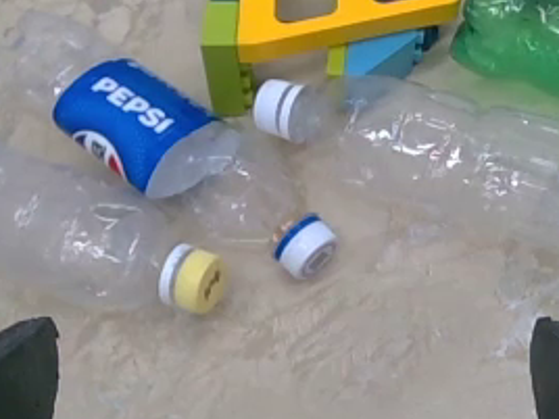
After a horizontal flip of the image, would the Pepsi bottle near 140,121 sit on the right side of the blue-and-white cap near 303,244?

yes

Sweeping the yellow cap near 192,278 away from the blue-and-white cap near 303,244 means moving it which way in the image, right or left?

left

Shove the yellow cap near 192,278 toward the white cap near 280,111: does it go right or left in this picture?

right

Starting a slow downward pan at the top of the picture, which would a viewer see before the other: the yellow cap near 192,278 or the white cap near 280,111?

the white cap

